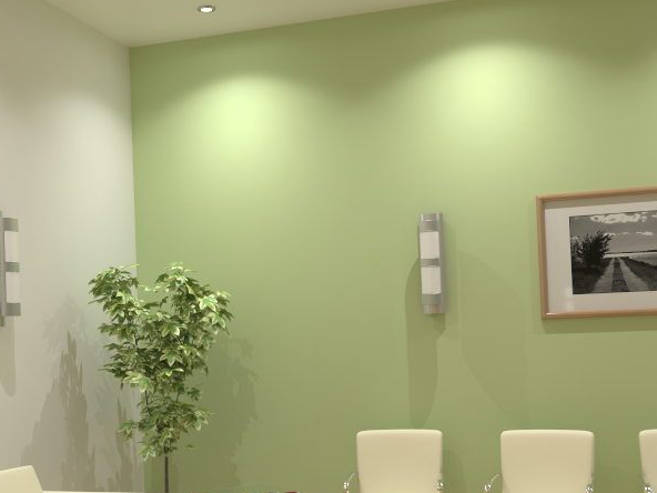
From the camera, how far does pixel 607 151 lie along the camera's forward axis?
5.56 m

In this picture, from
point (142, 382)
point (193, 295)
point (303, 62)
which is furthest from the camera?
point (303, 62)

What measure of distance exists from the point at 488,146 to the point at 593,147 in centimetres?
57

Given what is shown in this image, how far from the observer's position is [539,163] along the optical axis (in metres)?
5.66

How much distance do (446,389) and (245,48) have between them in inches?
95.8

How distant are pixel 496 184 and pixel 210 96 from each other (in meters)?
1.88

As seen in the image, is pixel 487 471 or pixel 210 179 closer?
pixel 487 471

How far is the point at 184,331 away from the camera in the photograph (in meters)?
5.87

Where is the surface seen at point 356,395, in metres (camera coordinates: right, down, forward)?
(0.17, 0.89, 5.84)

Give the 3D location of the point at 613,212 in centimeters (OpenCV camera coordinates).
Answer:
(156, -18, 552)

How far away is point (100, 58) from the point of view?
6.05m

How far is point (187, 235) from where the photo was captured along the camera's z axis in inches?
245

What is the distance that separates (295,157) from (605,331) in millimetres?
2079

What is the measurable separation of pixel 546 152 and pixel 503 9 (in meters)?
0.86

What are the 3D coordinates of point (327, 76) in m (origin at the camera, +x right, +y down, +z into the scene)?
(-0.01, -1.03, 6.04)

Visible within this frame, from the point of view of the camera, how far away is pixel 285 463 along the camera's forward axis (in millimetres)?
5934

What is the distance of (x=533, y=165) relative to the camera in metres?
5.66

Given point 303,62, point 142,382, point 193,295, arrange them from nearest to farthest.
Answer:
point 142,382, point 193,295, point 303,62

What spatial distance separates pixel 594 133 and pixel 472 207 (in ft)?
2.52

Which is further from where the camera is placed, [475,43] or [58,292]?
[475,43]

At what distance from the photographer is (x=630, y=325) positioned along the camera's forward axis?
5.45 metres

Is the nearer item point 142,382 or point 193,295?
point 142,382

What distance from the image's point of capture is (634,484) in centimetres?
538
